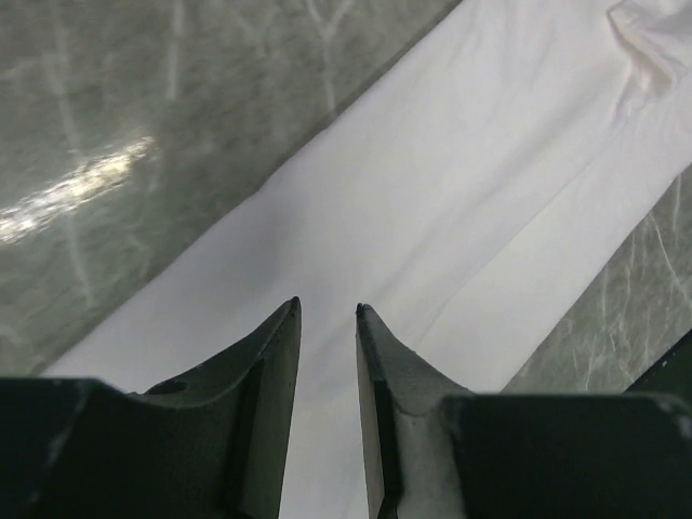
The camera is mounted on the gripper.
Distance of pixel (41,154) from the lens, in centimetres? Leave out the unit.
18.1
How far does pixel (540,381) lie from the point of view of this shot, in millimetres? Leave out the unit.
322
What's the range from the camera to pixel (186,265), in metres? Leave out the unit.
0.212
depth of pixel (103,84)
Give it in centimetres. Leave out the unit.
18.5
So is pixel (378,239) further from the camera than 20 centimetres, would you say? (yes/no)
yes
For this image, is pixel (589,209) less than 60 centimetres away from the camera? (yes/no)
yes
